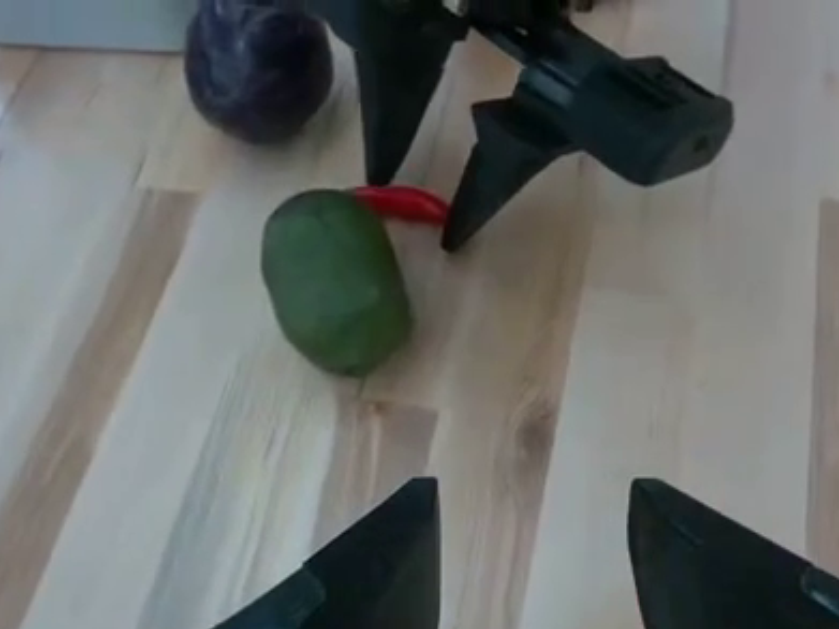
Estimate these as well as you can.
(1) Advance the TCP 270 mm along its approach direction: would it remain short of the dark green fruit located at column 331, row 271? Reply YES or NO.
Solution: NO.
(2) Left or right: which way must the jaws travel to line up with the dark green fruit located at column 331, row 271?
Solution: Left.
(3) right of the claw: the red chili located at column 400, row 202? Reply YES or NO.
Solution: NO.
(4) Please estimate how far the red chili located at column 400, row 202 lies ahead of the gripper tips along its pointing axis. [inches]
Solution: About 7.9 in.
